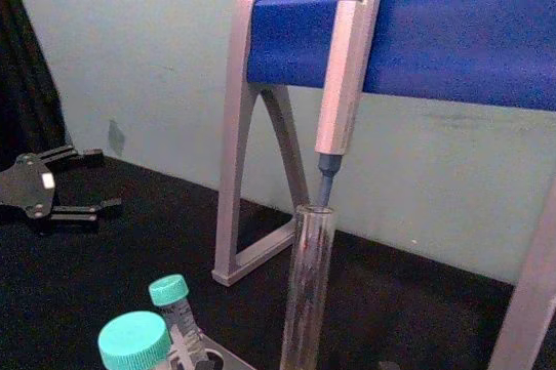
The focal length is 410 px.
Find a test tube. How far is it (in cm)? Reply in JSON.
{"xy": [314, 220], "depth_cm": 17.4}
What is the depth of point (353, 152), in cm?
47.0
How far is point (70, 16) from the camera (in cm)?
71.5
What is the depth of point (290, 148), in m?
0.450
